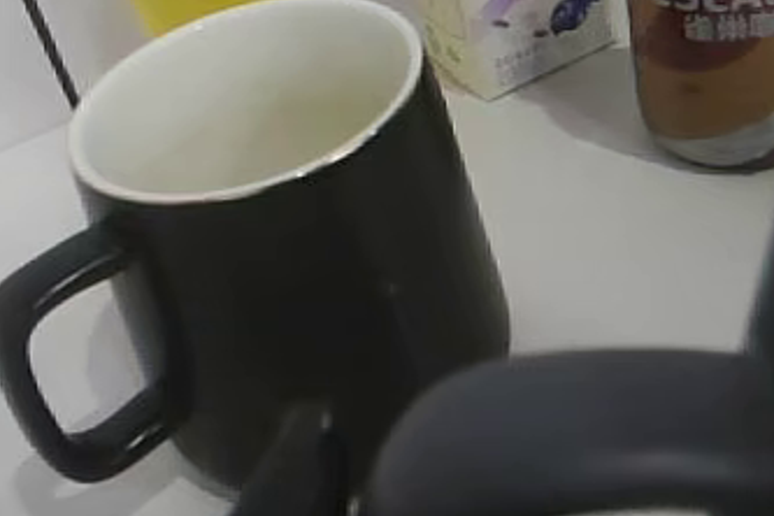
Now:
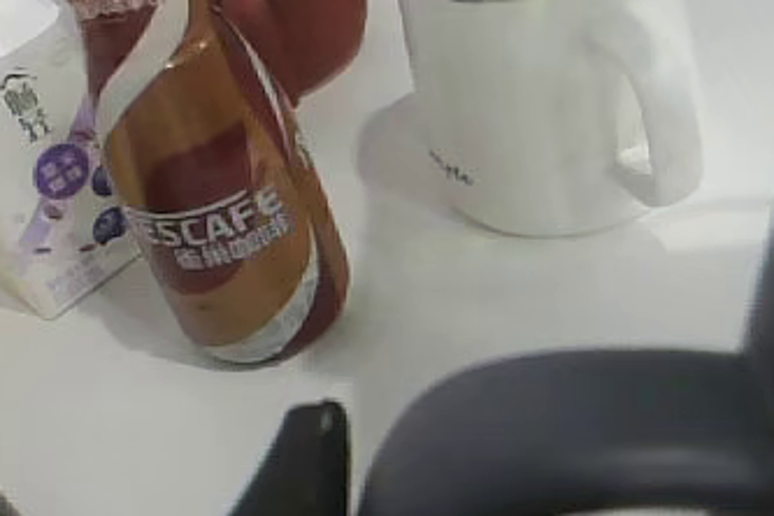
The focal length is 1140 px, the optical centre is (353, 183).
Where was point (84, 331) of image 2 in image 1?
[524, 116]
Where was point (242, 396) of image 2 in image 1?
[702, 202]
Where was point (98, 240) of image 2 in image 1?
[553, 28]
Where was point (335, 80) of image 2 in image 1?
out of view
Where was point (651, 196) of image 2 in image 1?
out of view
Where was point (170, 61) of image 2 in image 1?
out of view
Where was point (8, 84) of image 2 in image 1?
out of view
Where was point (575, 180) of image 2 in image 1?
out of view
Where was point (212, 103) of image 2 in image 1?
out of view
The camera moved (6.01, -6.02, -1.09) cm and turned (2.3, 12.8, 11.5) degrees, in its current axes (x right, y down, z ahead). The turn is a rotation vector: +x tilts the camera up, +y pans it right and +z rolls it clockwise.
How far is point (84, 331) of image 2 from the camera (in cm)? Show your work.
Same point in image 1: (524, 116)
Lens distortion: small
Without the rotation = (524, 116) rotated by (-2.3, -12.8, -11.5) degrees = (257, 155)
Disparity in y = 155 - 331 = -176 px
Pixels from centre = 155 - 183 = -28 px
Depth = (focal length * move down - pixels from centre * move ahead) / disparity = (1140 * (-6.02) - (-28) * (-1.09)) / (-176) = (-6862.8 - 30.52) / (-176) = -6893.32 / (-176) = 39.2 cm
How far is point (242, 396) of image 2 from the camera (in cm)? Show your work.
Same point in image 1: (702, 202)
Lens distortion: small
Without the rotation = (702, 202) rotated by (-2.3, -12.8, -11.5) degrees = (440, 204)
Disparity in x = 440 - 242 = 198 px
Pixels from centre = 440 - 353 = 87 px
Depth = (focal length * move right - pixels from centre * move ahead) / disparity = (1140 * 6.01 - 87 * (-1.09)) / 198 = (6851.4 - (-94.83)) / 198 = 6946.23 / 198 = 35.1 cm
